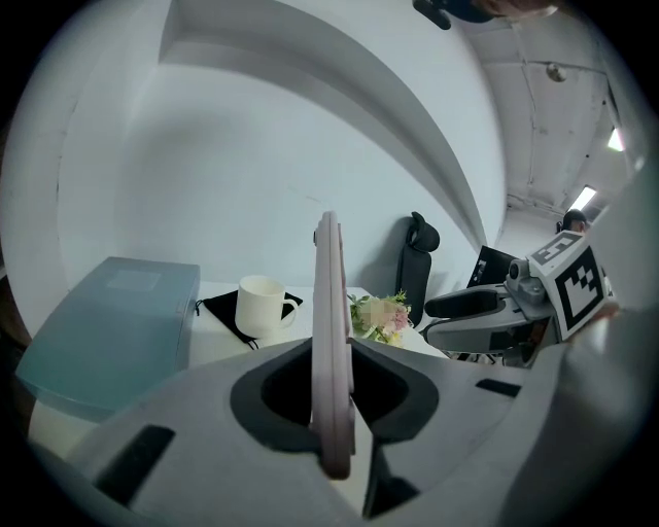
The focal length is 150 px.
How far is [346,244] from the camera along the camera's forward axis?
59.1cm

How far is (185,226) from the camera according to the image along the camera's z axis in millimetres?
313

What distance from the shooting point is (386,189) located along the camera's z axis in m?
0.59

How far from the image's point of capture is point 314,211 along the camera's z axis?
1.575 ft

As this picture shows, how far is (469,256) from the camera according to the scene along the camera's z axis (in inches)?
63.81

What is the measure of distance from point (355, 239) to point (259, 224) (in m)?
0.36

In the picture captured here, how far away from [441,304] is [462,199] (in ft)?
4.01

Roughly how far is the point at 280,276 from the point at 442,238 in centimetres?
114.4

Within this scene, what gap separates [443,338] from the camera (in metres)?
0.12

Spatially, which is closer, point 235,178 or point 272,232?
point 235,178

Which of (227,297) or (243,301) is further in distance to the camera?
(227,297)

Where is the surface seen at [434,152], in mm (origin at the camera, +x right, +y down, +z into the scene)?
(505, -528, 570)

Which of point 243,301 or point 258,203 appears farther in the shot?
point 258,203

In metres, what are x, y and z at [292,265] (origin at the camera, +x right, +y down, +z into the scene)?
(-0.118, 0.009, 0.502)

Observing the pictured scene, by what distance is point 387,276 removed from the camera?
0.81m

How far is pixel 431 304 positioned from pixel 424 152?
804 millimetres

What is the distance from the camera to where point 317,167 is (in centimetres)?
43.0
